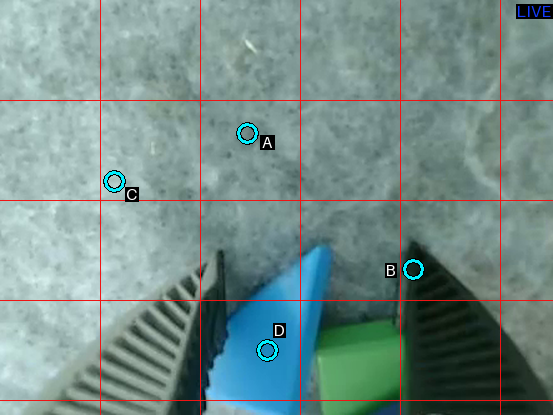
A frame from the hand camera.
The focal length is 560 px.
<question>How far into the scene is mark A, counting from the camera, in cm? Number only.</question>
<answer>10.7</answer>
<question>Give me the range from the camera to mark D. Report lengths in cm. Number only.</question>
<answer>11.6</answer>
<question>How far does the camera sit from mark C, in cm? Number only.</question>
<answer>11.1</answer>
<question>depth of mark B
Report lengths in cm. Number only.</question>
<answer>10.9</answer>
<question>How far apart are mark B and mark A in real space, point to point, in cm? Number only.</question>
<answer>4.1</answer>
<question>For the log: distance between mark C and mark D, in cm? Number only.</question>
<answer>4.6</answer>
